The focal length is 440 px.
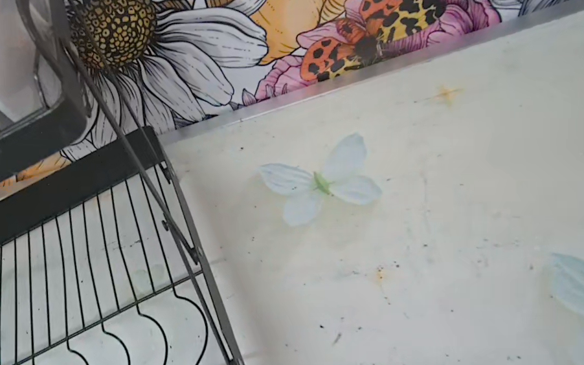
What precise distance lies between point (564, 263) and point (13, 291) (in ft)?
1.553

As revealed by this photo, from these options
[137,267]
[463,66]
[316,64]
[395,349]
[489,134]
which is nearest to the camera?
[395,349]

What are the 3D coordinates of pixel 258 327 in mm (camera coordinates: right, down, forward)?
(-29, 112, 352)

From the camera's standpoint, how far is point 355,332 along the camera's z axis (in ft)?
1.116

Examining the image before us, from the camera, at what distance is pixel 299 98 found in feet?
1.673

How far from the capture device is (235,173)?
1.509 ft

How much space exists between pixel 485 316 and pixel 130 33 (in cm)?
40.0

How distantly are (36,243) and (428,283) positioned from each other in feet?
1.266

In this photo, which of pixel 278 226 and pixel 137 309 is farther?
pixel 278 226

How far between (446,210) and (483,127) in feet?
0.299

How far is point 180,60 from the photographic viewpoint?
48.4 centimetres

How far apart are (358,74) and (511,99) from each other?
14.8cm

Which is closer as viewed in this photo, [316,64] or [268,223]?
[268,223]

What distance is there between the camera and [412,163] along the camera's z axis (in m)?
0.428

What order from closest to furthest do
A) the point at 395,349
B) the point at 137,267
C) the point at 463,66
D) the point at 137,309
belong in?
the point at 395,349, the point at 137,309, the point at 137,267, the point at 463,66

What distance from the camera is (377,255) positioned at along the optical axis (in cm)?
37.7

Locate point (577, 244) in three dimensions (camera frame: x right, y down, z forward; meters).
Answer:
(0.195, 0.044, 0.361)

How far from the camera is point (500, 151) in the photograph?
421mm

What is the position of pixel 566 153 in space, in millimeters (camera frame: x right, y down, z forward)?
(209, -19, 410)

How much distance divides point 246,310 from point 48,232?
246 mm

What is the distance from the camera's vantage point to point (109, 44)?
45.0 centimetres

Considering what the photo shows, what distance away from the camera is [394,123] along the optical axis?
0.461m

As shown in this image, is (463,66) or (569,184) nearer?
(569,184)
